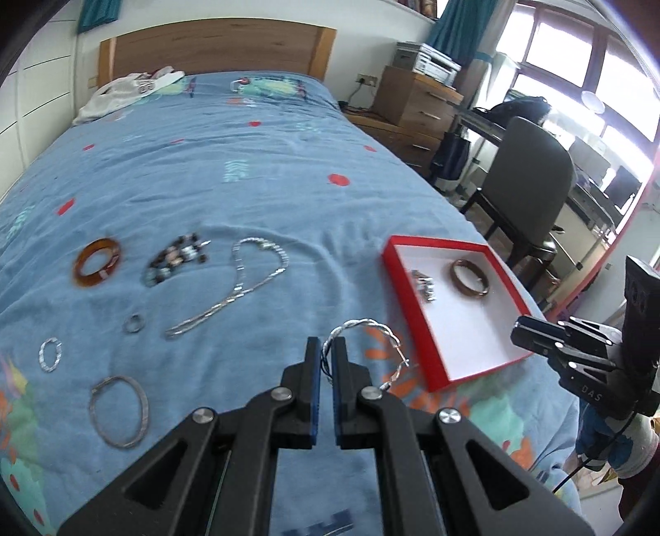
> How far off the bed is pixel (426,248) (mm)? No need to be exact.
19 millimeters
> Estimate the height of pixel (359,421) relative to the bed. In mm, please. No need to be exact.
137 millimeters
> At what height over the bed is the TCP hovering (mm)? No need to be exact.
97 millimeters
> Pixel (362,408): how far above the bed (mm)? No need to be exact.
136 millimeters
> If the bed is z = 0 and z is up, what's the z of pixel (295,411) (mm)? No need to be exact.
129 millimeters
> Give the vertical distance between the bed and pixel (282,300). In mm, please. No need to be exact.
0 millimeters
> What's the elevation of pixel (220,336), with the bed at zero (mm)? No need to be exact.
0 millimeters
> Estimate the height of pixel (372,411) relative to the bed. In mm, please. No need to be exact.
139 millimeters
